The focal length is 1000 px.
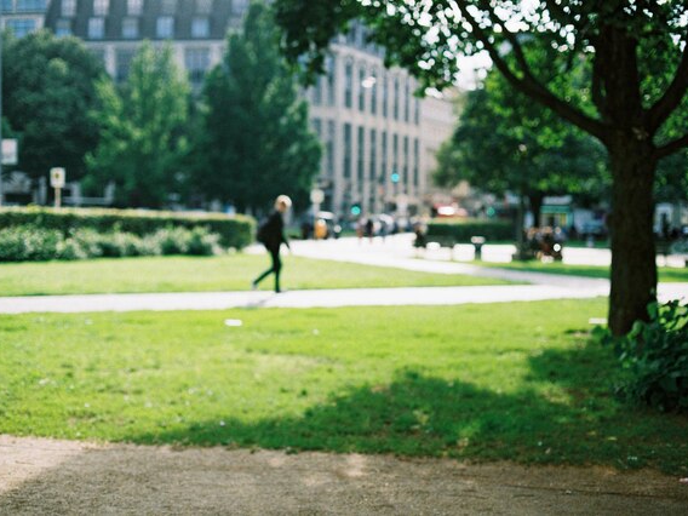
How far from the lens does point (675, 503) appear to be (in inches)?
212

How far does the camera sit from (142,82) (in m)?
59.6

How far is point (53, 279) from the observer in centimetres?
1908

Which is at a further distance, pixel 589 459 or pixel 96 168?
pixel 96 168

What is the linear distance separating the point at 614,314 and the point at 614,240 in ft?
2.78

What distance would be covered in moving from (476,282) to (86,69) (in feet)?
177

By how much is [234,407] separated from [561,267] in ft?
78.4

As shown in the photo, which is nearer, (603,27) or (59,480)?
(59,480)

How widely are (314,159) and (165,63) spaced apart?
38.2ft

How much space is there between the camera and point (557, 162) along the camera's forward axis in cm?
5540

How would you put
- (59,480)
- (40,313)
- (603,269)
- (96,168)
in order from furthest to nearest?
(96,168)
(603,269)
(40,313)
(59,480)

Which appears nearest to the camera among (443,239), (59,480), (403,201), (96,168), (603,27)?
(59,480)

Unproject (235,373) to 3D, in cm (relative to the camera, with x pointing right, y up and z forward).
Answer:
(-100, -106, 925)

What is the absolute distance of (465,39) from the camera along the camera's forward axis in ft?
41.1

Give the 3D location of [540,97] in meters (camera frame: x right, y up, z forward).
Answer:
(2.31, 1.88, 11.76)

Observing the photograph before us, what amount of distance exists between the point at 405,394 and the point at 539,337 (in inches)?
171

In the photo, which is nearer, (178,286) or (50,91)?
(178,286)

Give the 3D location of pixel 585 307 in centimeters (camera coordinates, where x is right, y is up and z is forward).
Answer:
(397, -81, 1650)

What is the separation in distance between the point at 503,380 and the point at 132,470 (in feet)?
13.7

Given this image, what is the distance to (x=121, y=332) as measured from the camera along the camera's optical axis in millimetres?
11673

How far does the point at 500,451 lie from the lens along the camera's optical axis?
655 centimetres

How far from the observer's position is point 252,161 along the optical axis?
212 feet

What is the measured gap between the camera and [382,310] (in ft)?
49.9
